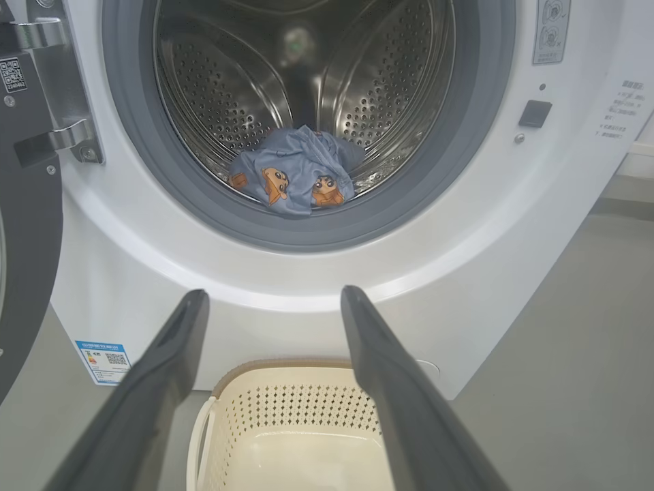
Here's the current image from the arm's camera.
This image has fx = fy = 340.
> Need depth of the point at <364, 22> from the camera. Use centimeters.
47.7 centimeters or so.
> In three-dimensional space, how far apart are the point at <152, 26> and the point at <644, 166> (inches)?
70.6 inches or so.
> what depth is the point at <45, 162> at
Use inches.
The point at <45, 162> sits about 8.4 inches away.
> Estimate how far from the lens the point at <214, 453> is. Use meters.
About 0.350 meters.
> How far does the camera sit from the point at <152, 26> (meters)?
About 0.232 meters from the camera.
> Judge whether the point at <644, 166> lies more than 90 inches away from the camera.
no
